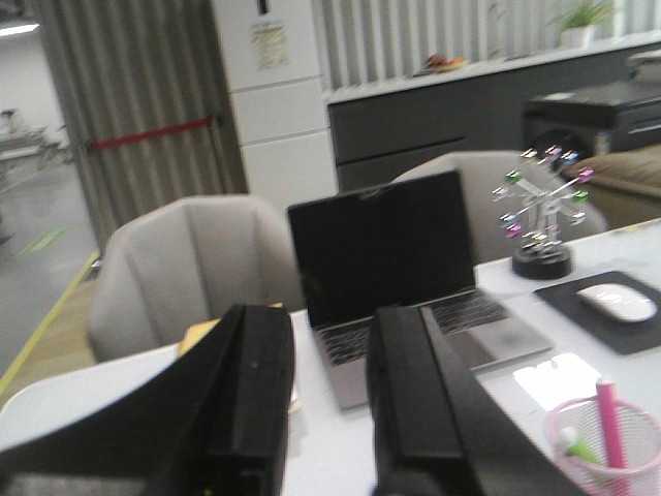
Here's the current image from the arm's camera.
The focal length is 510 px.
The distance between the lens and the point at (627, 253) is 0.92 m.
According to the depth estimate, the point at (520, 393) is 0.62 m from the camera.
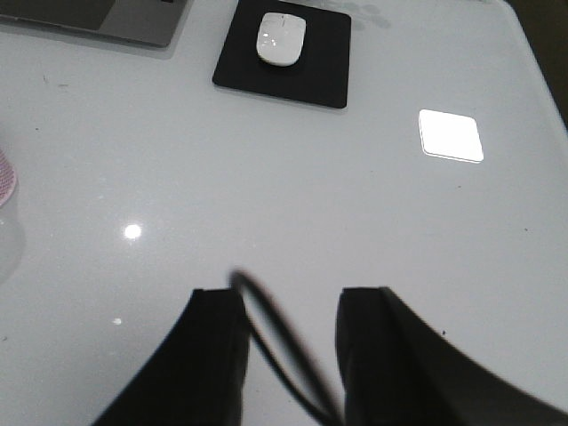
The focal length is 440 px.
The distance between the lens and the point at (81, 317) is 0.34 m.
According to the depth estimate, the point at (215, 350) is 0.09 m from the camera.
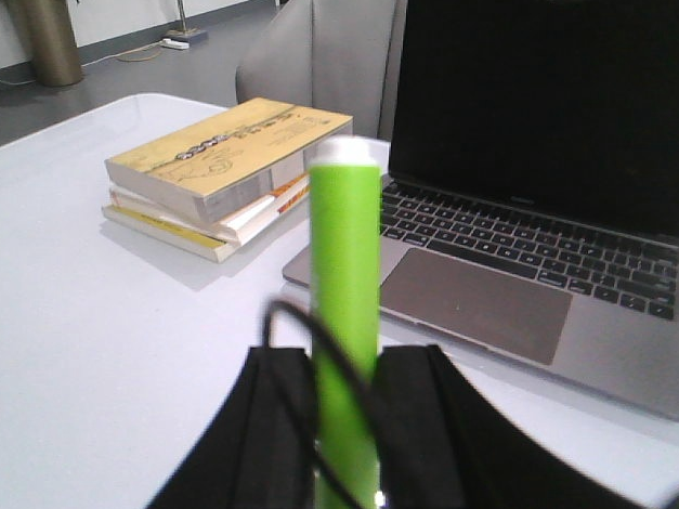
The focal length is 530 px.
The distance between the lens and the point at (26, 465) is 0.32 m.
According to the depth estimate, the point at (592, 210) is 0.50 m from the camera.
